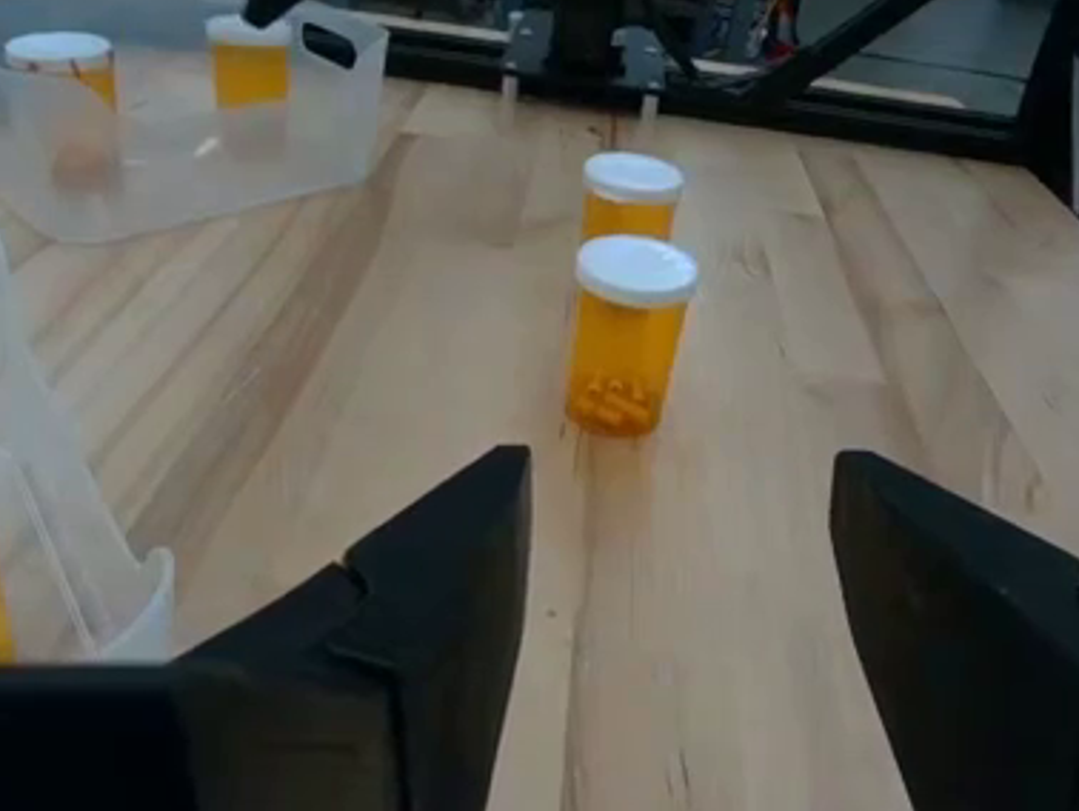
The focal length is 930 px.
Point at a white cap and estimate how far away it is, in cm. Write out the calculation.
Location: (635, 269)
Endpoints: (578, 271), (695, 271)
Span in the image = 695 − 578 = 117 px
Physical span ≈ 4.2 cm
Depth = focal length × physical span / span in the image = 930 × 4.2 / 117 = 33.4 cm
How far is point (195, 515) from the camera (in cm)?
29.0
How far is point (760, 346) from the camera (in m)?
0.432
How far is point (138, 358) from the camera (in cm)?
35.6
